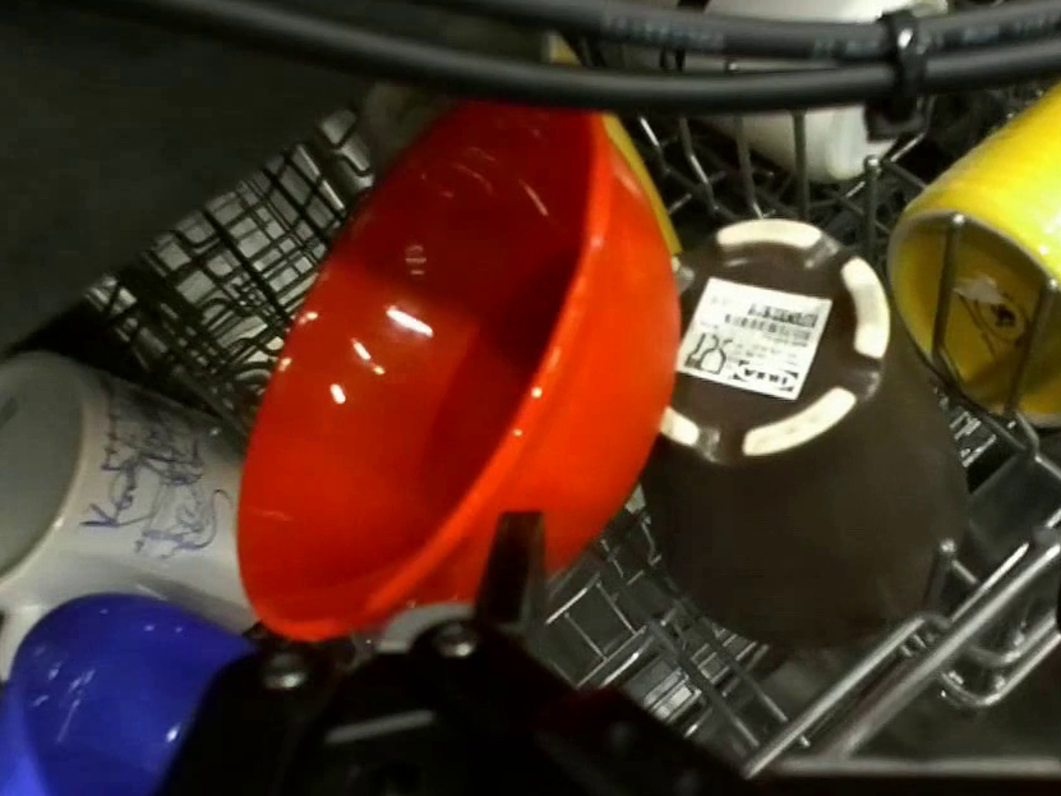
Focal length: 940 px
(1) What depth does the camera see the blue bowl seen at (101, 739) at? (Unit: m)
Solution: 0.208 meters.
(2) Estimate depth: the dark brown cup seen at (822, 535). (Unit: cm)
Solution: 22.3 centimeters.
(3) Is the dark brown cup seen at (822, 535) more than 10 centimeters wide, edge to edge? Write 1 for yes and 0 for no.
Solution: 0
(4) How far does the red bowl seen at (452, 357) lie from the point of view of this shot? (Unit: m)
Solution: 0.266 meters.
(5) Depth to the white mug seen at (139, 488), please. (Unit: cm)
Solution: 27.6 centimeters.
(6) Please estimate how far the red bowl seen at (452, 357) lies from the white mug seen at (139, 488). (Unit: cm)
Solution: 10.2 centimeters.
